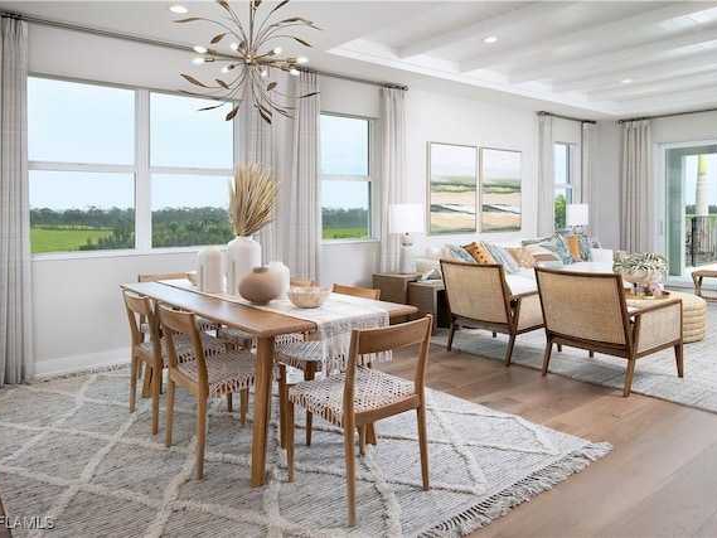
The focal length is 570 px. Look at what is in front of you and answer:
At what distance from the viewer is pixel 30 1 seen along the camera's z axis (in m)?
3.73

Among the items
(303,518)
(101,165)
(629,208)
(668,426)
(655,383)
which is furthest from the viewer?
(629,208)

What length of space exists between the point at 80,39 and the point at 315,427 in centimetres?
337

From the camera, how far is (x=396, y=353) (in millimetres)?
4943

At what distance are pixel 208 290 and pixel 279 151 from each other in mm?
2448

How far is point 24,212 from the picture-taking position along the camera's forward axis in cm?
404

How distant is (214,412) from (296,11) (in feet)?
8.86

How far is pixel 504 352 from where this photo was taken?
15.7ft

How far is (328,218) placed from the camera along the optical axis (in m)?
5.95

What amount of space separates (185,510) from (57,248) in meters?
2.93

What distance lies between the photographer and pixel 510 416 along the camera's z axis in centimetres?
327

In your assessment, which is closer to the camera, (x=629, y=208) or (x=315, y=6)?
(x=315, y=6)

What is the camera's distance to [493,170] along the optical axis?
738 cm

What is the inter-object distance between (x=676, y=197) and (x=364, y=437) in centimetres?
782

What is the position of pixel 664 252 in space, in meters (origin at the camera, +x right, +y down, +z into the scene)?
(4.76, -0.25, 8.78)

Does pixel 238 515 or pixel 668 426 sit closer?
pixel 238 515

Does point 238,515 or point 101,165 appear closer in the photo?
point 238,515

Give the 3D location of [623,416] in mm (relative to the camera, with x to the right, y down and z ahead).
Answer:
(1522, 848, 3254)

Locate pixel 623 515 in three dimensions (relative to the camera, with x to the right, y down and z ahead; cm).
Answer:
(102, 95, 219)

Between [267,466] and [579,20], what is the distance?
438 centimetres

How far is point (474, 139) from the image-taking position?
7154 millimetres

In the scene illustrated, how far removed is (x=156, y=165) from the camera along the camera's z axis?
15.8 feet

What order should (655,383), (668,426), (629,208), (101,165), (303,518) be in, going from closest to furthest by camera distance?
(303,518) < (668,426) < (655,383) < (101,165) < (629,208)
